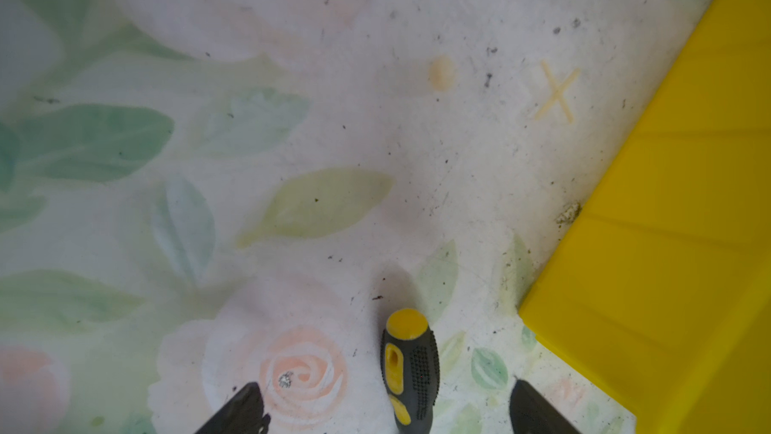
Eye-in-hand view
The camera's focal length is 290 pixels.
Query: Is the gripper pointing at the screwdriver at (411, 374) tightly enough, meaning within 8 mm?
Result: Nope
